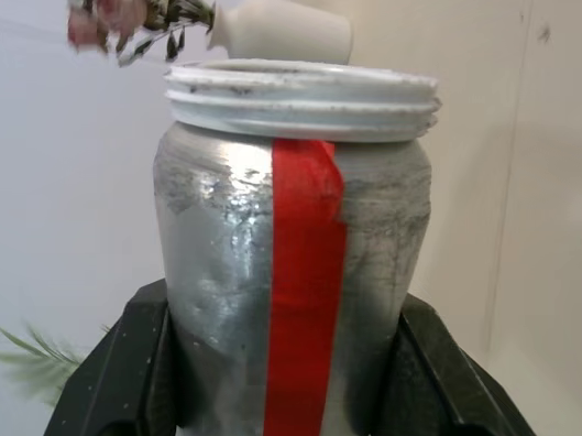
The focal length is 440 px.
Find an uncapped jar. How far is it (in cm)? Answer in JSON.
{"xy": [293, 317], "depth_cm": 6.2}
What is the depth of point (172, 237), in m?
0.068
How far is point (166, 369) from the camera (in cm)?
7.1
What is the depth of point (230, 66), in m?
0.063
